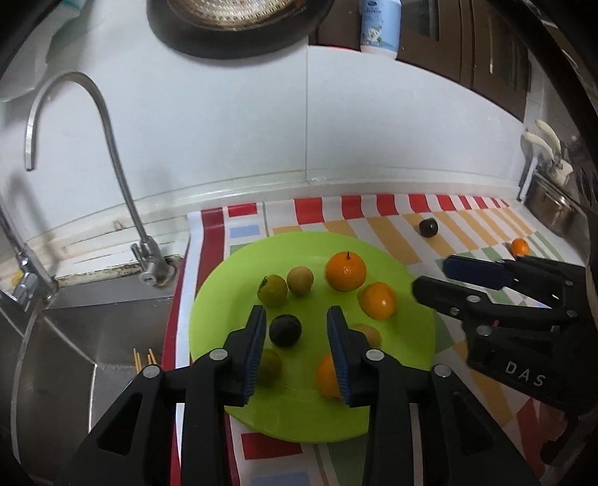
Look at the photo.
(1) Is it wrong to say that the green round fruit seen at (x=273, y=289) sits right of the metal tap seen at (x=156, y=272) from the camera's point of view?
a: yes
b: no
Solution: b
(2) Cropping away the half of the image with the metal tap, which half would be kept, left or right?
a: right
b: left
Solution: a
